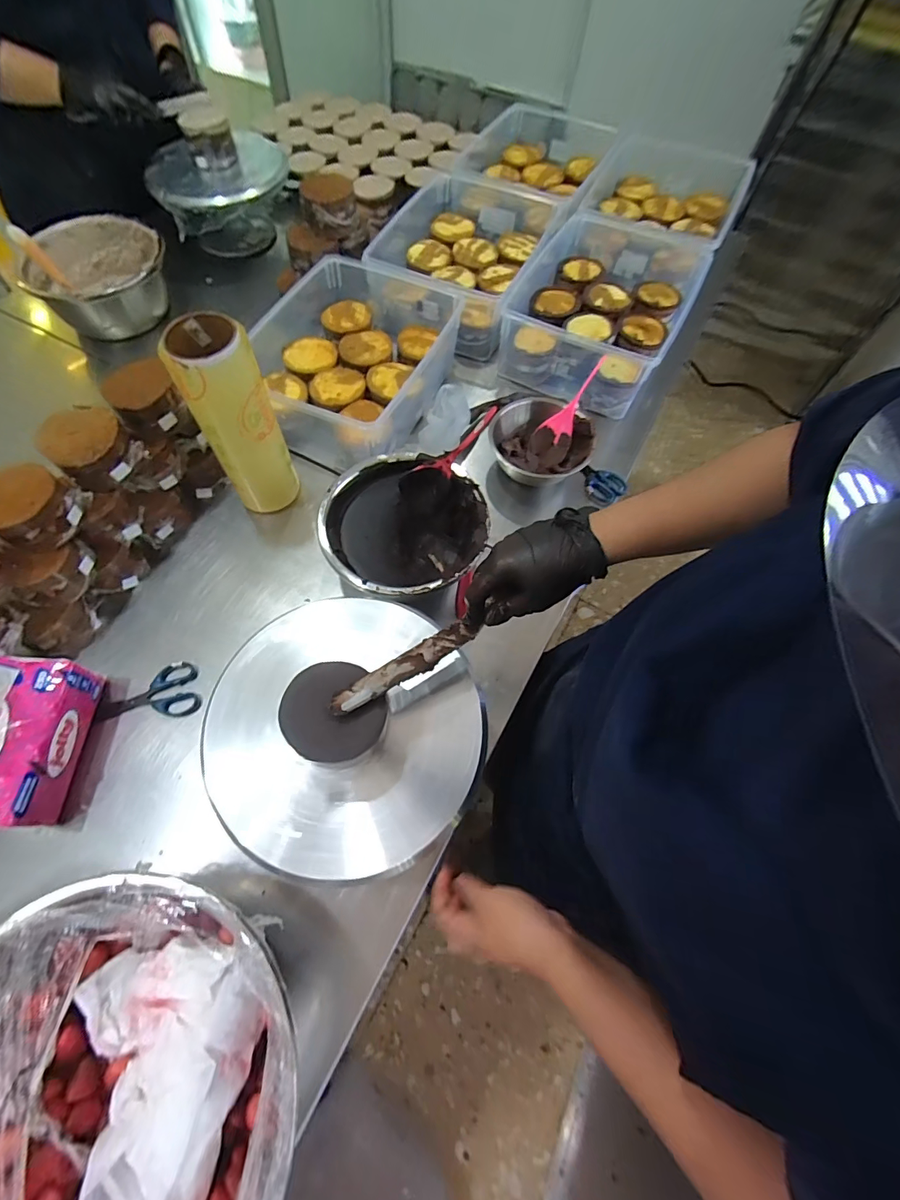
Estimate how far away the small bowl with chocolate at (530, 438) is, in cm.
74.3
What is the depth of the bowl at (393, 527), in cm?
66.9
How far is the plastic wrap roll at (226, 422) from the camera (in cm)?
63.2
